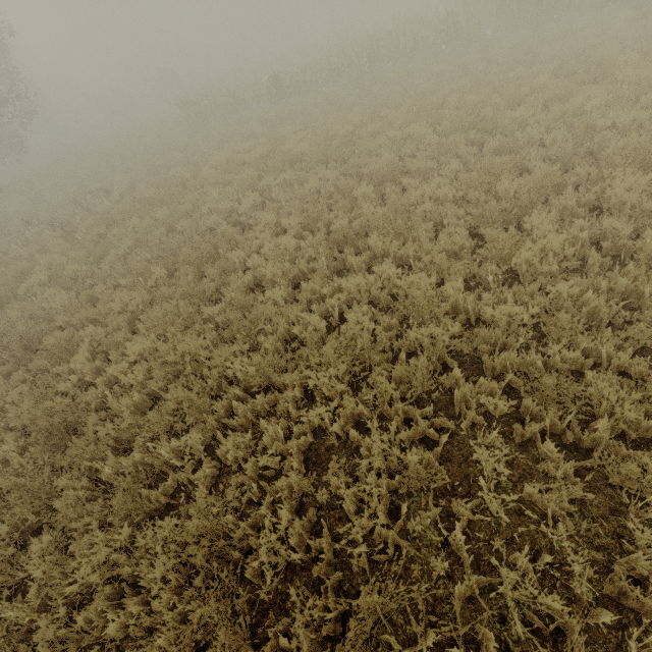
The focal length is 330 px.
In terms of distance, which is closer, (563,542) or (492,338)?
(563,542)

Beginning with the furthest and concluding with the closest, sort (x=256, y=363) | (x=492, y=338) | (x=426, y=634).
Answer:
(x=256, y=363), (x=492, y=338), (x=426, y=634)

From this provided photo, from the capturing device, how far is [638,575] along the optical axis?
253 centimetres

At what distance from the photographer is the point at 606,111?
7512 mm

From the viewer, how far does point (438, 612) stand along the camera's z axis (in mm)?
2719

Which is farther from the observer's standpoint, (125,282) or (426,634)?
(125,282)

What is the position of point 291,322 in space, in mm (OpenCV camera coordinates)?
(-605, -63, 5781)

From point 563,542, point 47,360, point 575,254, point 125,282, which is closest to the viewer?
point 563,542

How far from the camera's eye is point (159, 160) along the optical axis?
16.9m

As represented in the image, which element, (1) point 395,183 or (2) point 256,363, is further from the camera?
(1) point 395,183

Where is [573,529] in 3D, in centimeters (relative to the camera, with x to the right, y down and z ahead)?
(217, 178, 286)

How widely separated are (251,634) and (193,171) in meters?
14.6

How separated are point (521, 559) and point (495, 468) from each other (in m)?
0.83

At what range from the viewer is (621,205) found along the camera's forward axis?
5.30 metres

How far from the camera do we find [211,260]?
304 inches

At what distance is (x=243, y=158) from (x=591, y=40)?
41.8ft

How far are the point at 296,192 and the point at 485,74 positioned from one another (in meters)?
10.1

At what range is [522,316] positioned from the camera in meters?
3.93

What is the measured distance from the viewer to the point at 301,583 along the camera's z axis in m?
3.11

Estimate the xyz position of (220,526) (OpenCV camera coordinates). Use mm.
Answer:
(-1042, 1979, 3223)

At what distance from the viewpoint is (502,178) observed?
6008mm

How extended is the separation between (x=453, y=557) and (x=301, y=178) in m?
9.42
